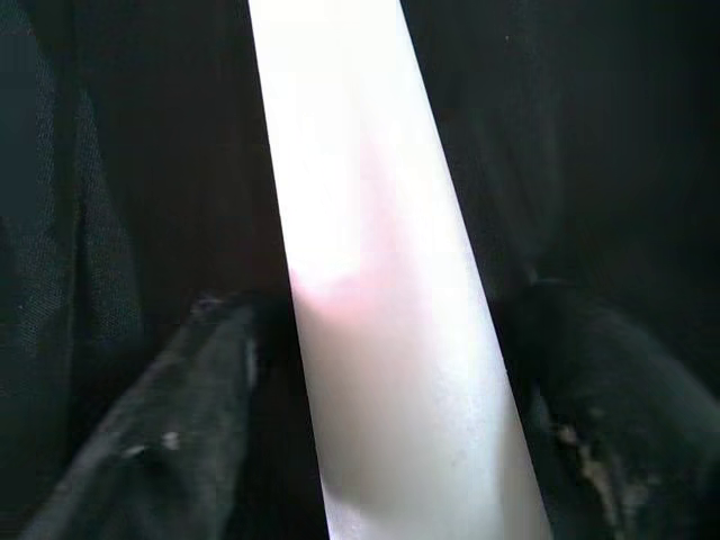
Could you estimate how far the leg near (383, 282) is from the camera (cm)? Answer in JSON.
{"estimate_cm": 7.9}
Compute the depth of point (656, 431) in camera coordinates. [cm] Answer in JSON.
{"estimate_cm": 5.6}
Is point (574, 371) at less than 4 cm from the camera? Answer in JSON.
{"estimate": false}
